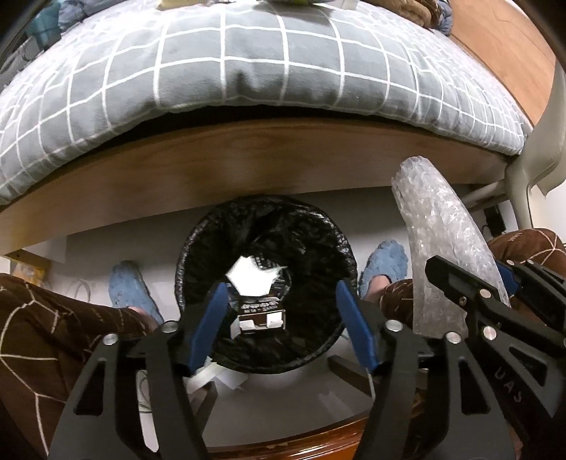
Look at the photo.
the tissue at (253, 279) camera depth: 48.4 cm
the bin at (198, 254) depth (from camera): 33.6 cm
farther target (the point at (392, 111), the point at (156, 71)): The point at (392, 111)
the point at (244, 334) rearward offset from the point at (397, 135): 14.0 cm
